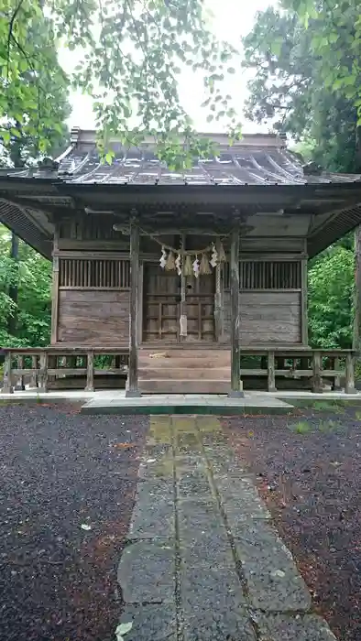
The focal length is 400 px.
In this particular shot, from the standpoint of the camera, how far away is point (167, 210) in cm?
689

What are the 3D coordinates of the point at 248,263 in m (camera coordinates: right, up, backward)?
(1.50, 1.26, -8.77)

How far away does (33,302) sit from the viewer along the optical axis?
18.0 meters

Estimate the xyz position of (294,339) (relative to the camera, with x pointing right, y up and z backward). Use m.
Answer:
(2.47, -0.41, -8.65)

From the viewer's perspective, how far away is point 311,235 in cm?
884

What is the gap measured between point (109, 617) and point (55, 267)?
7.67 m

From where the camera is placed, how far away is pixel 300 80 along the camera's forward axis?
1535 cm

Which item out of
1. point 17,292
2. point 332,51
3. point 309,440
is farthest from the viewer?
point 17,292

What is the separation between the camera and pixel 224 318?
27.9ft

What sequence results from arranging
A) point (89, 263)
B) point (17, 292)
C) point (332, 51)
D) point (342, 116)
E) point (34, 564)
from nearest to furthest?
1. point (34, 564)
2. point (332, 51)
3. point (89, 263)
4. point (342, 116)
5. point (17, 292)

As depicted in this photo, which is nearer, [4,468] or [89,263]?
[4,468]

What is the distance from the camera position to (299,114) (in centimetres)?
1546

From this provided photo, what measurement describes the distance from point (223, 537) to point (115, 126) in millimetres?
3554

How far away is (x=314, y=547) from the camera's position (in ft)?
7.15

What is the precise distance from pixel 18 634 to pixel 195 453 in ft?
8.70

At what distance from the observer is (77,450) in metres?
4.26

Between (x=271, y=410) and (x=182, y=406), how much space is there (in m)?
1.36

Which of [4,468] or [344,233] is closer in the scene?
[4,468]

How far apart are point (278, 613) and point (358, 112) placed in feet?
12.2

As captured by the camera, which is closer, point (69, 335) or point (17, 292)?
point (69, 335)

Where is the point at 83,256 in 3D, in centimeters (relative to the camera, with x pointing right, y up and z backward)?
(-206, 135, -851)

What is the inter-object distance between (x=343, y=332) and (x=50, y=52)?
1444cm

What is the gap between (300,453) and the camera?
409cm
